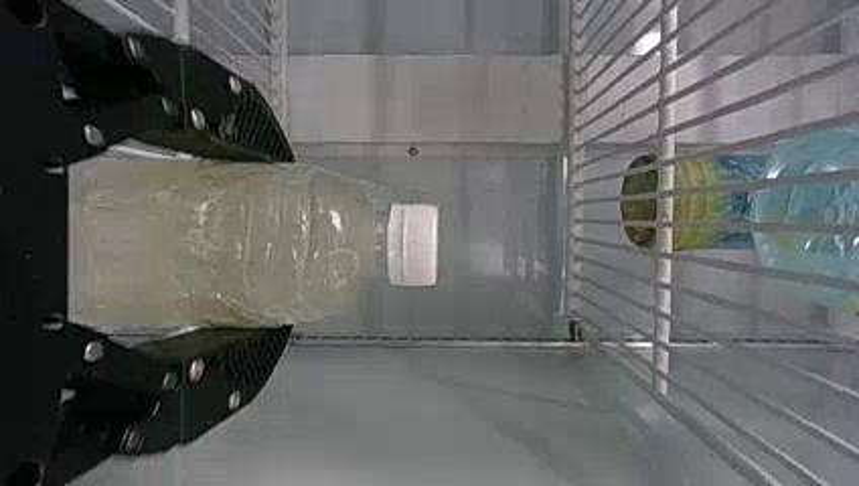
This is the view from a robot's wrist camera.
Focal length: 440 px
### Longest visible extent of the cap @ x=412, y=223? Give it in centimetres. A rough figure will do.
3 cm

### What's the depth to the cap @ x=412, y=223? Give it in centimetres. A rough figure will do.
16 cm

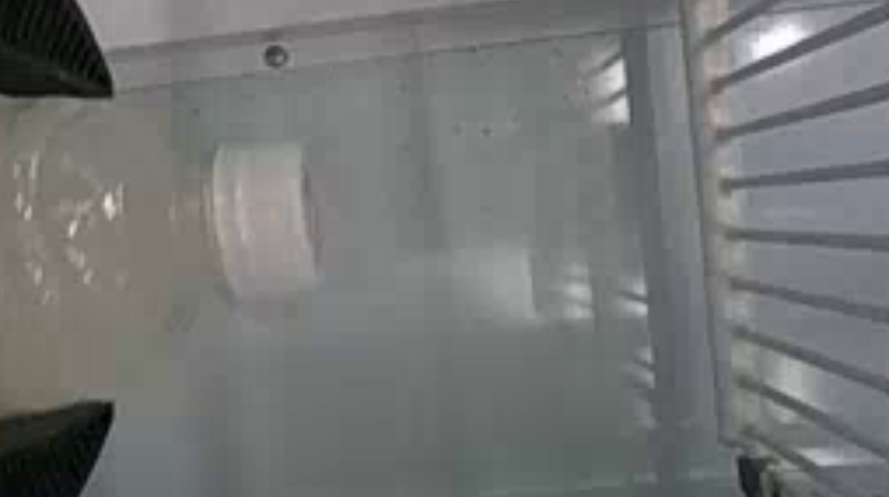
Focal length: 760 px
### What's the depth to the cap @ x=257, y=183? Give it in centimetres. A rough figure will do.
14 cm

